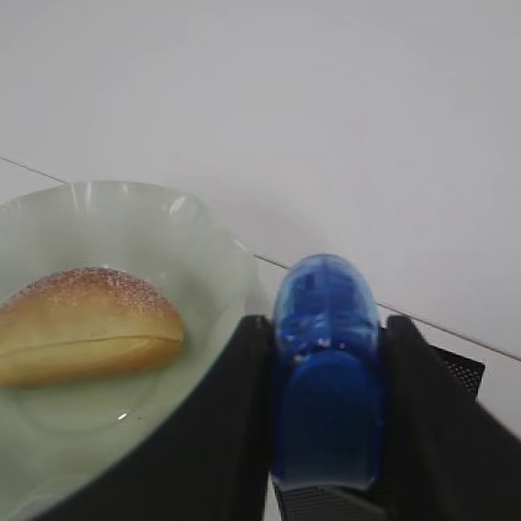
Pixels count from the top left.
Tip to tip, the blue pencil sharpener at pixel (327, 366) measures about 41 millimeters.
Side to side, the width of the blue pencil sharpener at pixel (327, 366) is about 17 millimeters.
